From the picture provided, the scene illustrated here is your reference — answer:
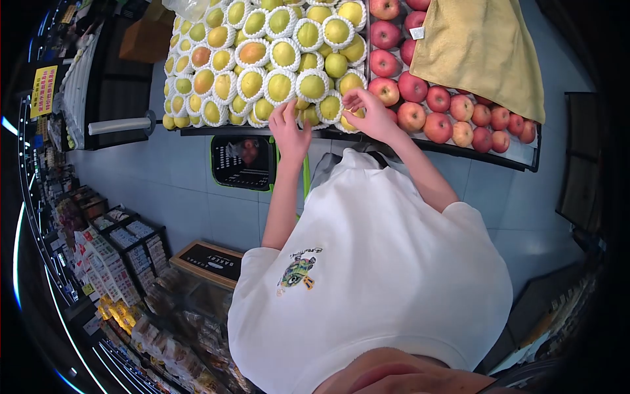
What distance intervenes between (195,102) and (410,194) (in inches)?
25.97

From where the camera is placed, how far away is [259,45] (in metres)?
0.411

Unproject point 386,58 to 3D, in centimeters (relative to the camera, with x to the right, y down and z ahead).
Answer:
(19.6, -30.4, 38.8)

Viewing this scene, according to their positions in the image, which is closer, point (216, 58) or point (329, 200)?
point (329, 200)

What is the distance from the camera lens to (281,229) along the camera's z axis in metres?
0.462

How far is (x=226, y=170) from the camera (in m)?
1.429

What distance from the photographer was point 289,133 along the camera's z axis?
1.457ft

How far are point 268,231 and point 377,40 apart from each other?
1.759 ft

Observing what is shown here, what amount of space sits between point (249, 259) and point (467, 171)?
1.673 meters

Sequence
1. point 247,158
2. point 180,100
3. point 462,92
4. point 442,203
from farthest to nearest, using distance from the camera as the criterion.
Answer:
point 247,158 → point 180,100 → point 462,92 → point 442,203

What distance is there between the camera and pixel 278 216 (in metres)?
0.474

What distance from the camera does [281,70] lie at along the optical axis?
0.430 m

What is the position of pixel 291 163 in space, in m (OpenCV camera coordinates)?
(-0.031, -0.051, 0.469)

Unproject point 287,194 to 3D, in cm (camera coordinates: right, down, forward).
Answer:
(-4.2, 2.2, 47.7)

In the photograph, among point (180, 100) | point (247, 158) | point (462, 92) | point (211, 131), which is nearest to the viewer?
point (462, 92)

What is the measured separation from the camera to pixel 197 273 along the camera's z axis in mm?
1409

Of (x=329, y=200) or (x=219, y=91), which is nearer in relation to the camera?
(x=329, y=200)

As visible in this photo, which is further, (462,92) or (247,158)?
(247,158)

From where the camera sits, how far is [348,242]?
27.4 centimetres

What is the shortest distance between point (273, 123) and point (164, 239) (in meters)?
2.629

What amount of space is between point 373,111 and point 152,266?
279.8 cm

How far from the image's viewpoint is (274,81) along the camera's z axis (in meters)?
0.445

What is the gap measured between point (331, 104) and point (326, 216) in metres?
0.294
